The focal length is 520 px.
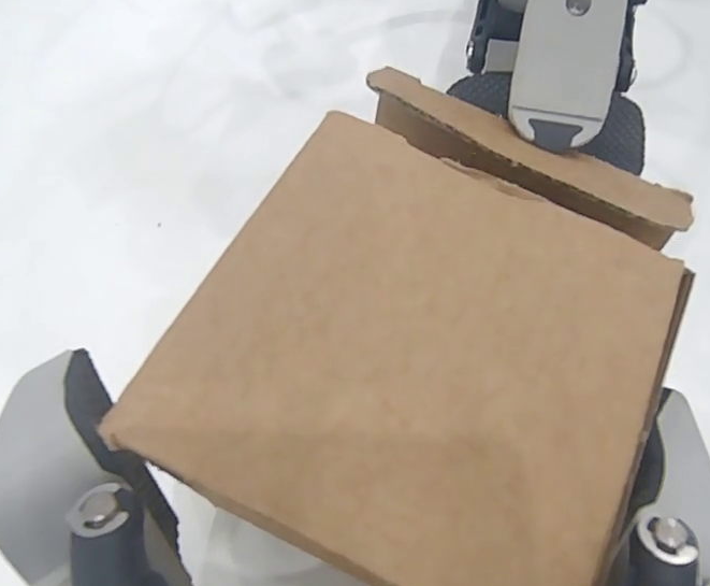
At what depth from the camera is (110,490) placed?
0.078 meters

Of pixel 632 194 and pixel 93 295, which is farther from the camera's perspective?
pixel 93 295

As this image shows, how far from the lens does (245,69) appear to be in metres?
0.247

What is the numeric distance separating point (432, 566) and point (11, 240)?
0.197 metres

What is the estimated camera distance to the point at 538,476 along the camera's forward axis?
0.268 ft

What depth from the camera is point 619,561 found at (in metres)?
0.074

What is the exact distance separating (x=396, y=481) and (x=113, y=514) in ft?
0.142

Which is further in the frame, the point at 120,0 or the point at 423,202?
the point at 120,0

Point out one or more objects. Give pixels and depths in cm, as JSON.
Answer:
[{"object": "carton", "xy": [415, 370], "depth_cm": 8.9}]

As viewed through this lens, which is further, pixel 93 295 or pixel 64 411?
pixel 93 295

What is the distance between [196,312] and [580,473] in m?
0.073

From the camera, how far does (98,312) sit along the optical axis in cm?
18.4

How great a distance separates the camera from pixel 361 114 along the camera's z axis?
0.764 ft

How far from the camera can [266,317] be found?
0.304 ft

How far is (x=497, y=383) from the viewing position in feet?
0.293

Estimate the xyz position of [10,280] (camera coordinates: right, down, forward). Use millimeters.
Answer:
(-123, -5, 191)

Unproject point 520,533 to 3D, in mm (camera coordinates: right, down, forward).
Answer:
(27, 39, 77)
